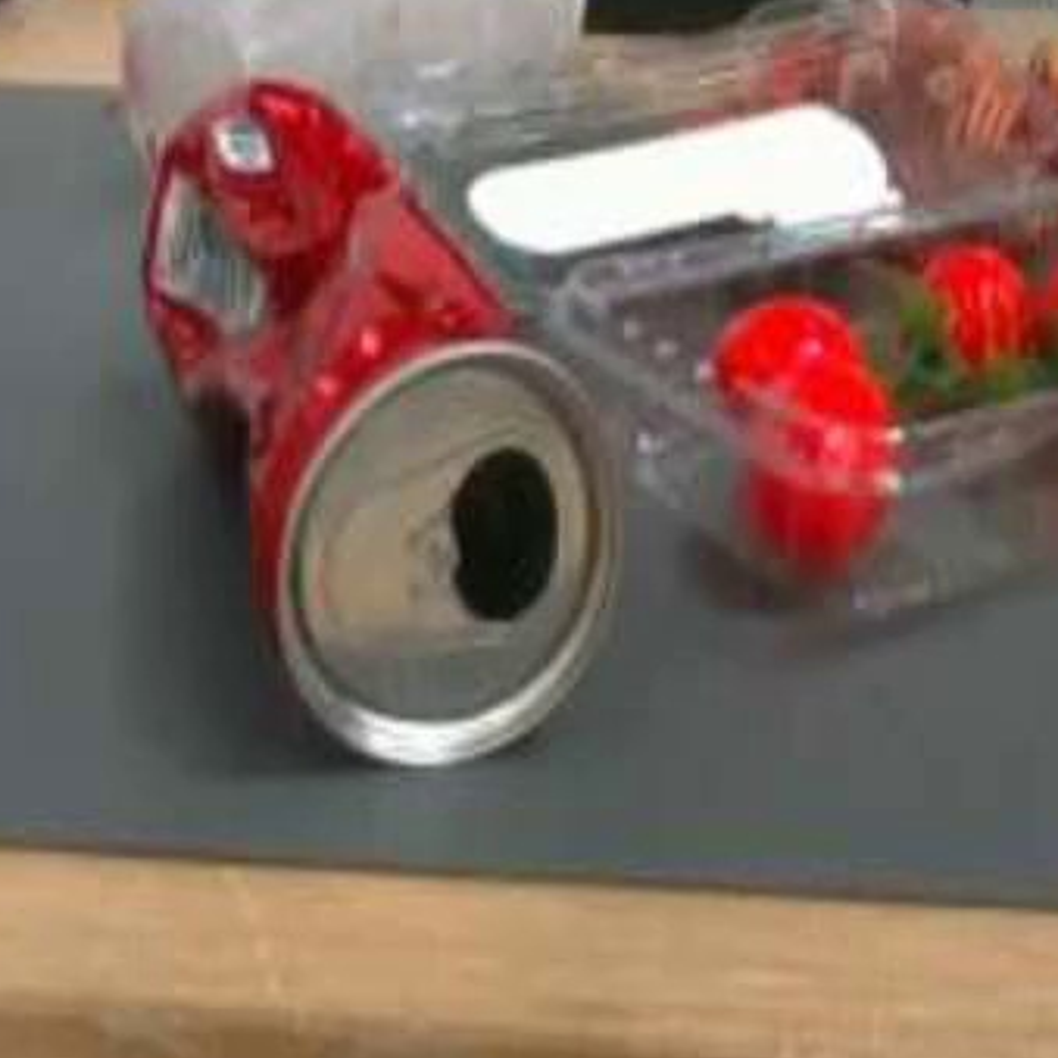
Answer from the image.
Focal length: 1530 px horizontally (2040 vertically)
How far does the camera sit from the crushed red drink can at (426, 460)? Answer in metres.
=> about 0.221 m
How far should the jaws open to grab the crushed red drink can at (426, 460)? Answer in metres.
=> about 0.044 m
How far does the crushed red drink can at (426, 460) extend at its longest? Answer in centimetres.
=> about 13.3 cm
